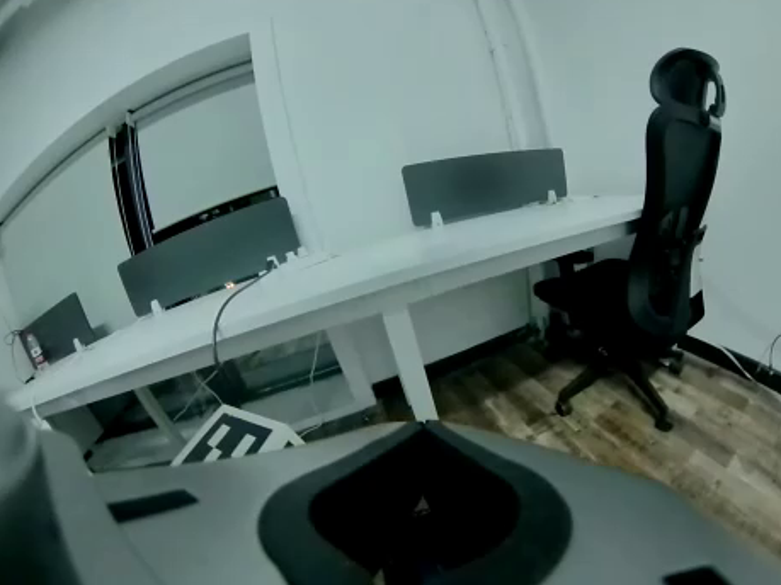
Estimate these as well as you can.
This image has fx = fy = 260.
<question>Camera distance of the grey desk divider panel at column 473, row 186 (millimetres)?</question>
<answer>Approximately 993mm.</answer>
